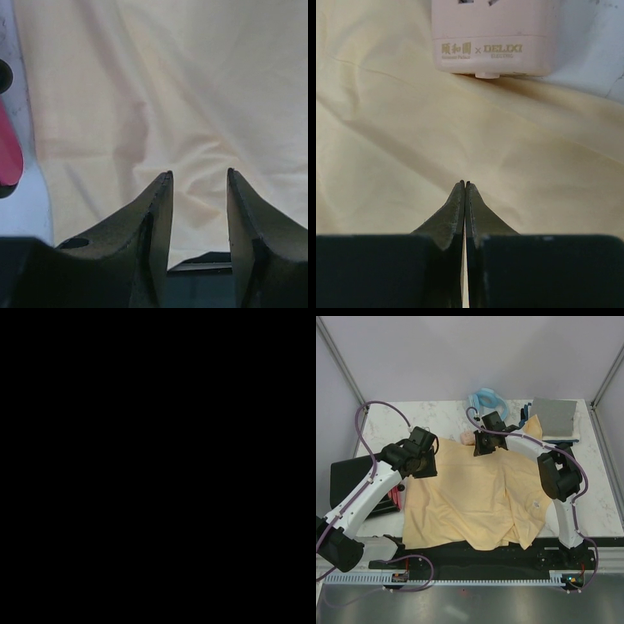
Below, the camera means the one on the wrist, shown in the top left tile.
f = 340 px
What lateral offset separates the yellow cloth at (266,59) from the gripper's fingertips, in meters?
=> 0.061 meters to the right
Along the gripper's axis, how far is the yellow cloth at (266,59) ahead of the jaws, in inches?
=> 6.8 inches
